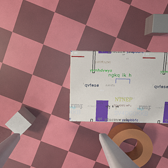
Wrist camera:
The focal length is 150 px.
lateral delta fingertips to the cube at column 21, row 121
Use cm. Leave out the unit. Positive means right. -5.1
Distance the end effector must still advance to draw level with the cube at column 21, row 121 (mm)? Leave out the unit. 35
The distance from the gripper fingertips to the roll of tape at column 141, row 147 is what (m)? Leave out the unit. 0.121
